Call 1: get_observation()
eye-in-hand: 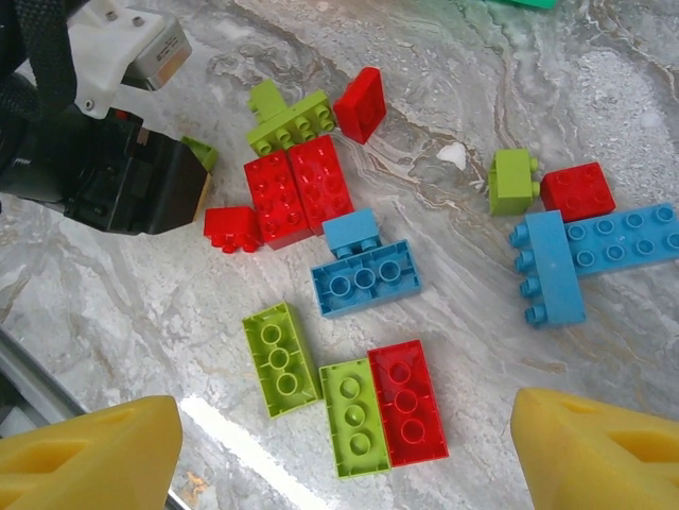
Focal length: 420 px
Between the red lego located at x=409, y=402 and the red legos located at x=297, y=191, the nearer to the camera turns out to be the red lego.
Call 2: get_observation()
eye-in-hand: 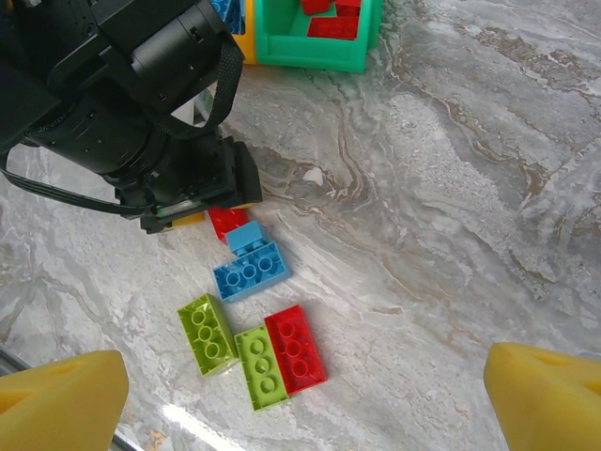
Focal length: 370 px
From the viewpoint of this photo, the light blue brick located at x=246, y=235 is 0.329 metres away.
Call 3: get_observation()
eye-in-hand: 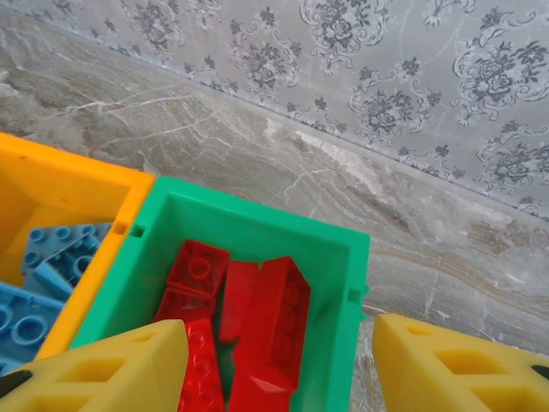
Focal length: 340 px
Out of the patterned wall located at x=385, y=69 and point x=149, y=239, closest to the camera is point x=149, y=239.
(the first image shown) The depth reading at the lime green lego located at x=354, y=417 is 0.249 metres.
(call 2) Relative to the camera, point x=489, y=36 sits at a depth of 0.382 metres.
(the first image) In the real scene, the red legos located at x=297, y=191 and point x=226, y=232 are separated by 0.055 metres, point to point.
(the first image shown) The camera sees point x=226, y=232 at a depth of 0.273 metres.
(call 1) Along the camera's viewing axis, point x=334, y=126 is 0.311 metres out.
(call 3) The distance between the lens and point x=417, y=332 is 0.079 metres.
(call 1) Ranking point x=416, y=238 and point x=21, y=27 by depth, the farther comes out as point x=416, y=238.
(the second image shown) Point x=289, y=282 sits 0.338 metres from the camera.
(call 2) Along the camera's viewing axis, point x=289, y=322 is 0.304 metres out.
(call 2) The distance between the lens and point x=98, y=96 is 0.192 metres.
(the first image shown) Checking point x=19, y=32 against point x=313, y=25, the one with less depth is point x=19, y=32.
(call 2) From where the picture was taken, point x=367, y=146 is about 0.369 metres away.
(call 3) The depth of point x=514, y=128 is 0.249 metres.
